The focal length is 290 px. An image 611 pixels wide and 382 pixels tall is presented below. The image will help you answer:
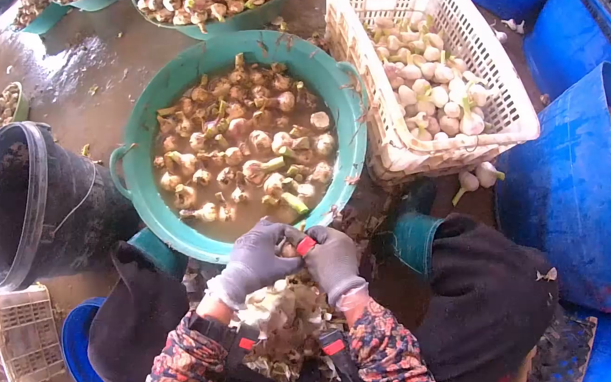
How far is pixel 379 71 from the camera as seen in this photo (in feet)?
1.52

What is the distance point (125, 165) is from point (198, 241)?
0.25m

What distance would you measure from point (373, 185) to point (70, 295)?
100.3cm

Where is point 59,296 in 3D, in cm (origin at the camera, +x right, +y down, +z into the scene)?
(-82.6, 32.9, 64.5)

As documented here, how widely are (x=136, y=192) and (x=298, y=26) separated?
0.69 metres

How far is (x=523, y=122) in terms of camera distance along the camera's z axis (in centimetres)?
46.7

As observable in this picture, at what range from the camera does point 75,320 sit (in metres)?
0.39

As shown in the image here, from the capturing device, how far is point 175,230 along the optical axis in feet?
1.70

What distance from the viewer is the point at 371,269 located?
2.128ft

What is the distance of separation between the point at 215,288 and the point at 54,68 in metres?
1.27

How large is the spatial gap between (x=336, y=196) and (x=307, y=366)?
33.3cm

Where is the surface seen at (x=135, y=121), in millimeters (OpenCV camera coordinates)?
(-397, -181, 580)

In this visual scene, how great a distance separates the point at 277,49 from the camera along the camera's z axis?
62.5 cm

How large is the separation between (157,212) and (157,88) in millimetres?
310

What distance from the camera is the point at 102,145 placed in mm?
720

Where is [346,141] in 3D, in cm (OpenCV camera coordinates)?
(8.6, -10.4, 58.1)

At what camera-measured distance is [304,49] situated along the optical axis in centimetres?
59.0

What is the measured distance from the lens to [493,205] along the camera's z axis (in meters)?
0.68
